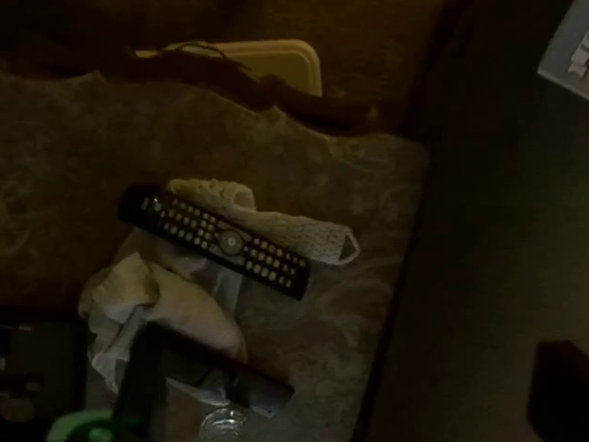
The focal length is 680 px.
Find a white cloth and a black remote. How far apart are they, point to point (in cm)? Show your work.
White cloth: pixel (164, 286), depth ≈ 68.0 cm
Black remote: pixel (156, 210), depth ≈ 68.2 cm
Difference in the image plane ≈ 7.7 cm
Depth difference = 68.2 - 68.0 = 0.2 cm
Straight-line distance = √(difference in the image plane² + depth difference²) = √(7.7² + 0.2²) = 7.7 cm
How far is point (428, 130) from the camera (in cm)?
73.2
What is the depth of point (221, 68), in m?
0.744
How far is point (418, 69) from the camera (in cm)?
122.7
